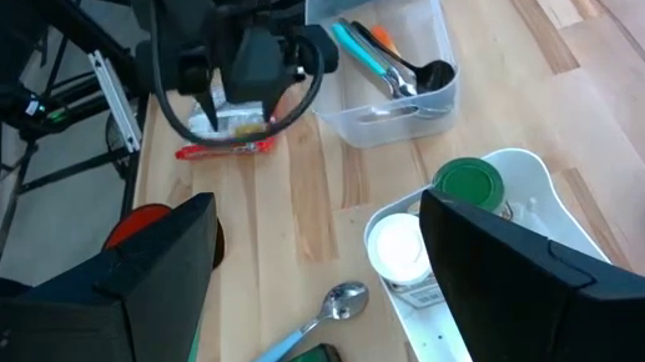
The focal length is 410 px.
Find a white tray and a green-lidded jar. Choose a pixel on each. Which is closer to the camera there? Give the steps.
White tray: pixel (431, 327), depth ≈ 32.6 cm
Green-lidded jar: pixel (469, 180), depth ≈ 26.2 cm
Comparison: 26.2 < 32.6
Answer: green-lidded jar
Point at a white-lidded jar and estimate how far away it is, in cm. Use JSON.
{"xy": [397, 247], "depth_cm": 26.0}
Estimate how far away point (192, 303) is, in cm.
8.6
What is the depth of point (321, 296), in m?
0.380
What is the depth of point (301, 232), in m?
0.420
